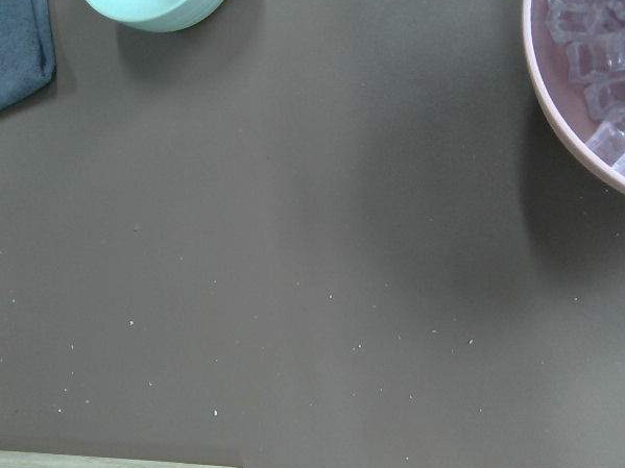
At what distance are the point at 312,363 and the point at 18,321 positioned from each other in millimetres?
272

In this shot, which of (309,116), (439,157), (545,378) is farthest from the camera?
(309,116)

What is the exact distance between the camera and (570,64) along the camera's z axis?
10.94 inches

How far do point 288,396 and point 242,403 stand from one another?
3.7 cm

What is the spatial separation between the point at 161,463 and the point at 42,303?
17.3 cm

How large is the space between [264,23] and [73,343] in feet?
0.992

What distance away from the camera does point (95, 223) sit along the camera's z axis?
0.406 meters

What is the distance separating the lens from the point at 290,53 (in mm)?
361

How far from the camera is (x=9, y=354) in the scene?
0.425 metres

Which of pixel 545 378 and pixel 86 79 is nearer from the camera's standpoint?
pixel 545 378

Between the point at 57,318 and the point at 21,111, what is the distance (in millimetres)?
193

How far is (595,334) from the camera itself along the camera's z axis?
0.934 ft

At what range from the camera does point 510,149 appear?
0.307 m

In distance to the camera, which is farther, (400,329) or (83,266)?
(83,266)

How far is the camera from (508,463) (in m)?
0.294

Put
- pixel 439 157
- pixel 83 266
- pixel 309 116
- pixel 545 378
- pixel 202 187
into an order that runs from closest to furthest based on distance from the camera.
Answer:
pixel 545 378 < pixel 439 157 < pixel 309 116 < pixel 202 187 < pixel 83 266

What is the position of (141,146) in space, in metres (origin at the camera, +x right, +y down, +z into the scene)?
(-0.140, -0.072, 0.397)

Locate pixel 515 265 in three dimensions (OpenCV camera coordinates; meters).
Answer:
(0.128, 0.020, 0.301)

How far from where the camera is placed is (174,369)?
0.372 metres

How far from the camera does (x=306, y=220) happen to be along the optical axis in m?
0.348

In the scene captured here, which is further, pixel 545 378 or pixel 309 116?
pixel 309 116

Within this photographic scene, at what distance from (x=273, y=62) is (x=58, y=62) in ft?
0.685

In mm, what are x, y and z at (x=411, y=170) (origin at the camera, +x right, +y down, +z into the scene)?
(67, -43, 326)
